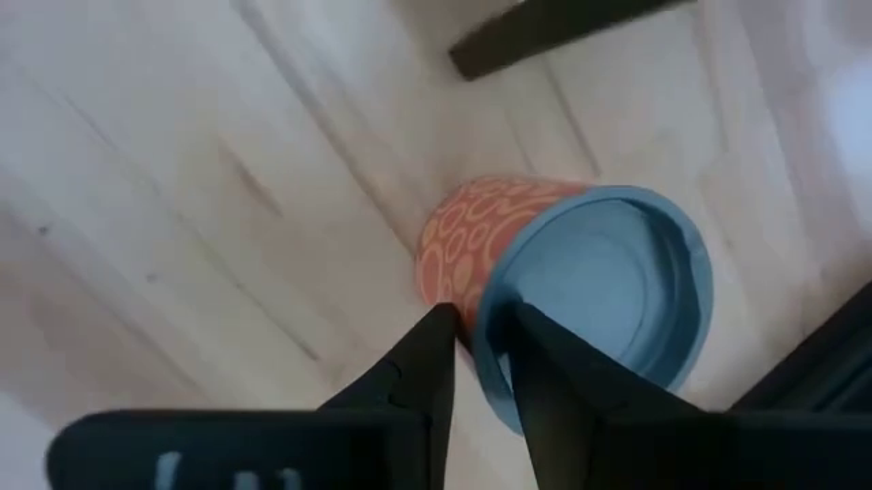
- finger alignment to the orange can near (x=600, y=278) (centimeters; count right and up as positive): [3, 1]
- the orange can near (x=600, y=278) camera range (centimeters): 11
